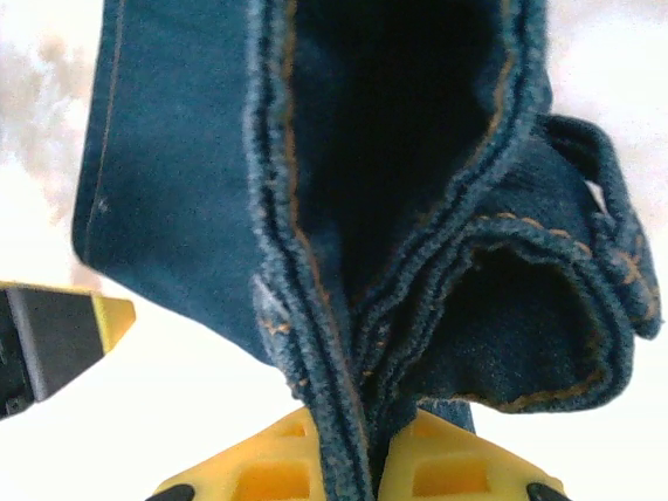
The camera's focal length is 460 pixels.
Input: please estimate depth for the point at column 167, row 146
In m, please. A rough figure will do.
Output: 0.26 meters.
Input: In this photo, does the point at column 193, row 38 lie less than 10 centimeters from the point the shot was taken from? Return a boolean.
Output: False
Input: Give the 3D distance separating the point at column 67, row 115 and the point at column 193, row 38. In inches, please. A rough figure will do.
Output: 7 inches.
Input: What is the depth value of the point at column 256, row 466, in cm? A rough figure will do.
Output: 7 centimeters.
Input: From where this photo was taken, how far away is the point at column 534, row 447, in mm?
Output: 230 millimeters.
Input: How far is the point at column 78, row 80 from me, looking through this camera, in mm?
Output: 362 millimeters.
